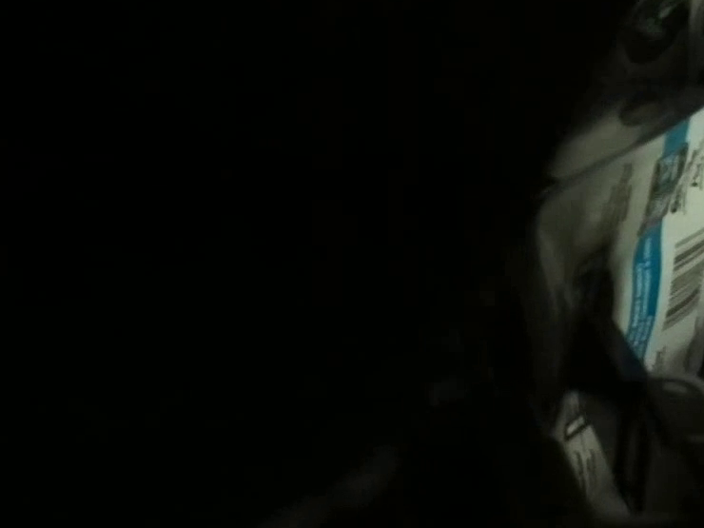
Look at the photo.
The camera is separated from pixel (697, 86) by 8.1 inches.
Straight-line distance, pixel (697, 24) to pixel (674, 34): 0.3 inches.
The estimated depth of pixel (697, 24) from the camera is 7.8 inches.
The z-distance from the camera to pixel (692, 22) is 7.8 inches.
